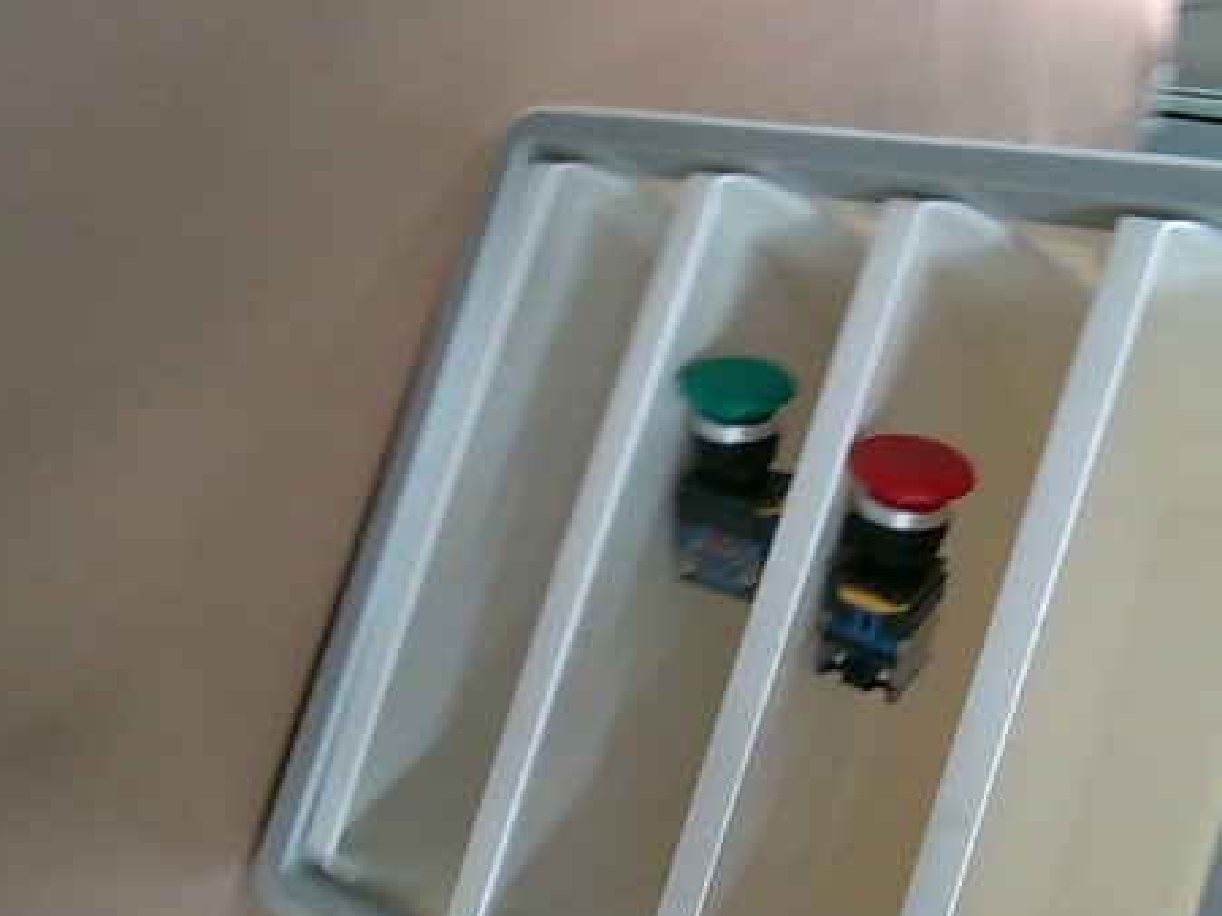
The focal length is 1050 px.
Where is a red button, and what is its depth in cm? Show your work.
Position in the image: (909, 494)
Edges: (852, 474), (974, 474)
Apparent span = 974 − 852 = 122 px
True span ≈ 3.6 cm
Depth = focal length × true span ÷ apparent span = 1050 × 3.6 ÷ 122 = 31.0 cm
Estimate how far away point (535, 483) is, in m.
0.39
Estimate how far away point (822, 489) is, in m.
0.30
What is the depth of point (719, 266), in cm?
34.0
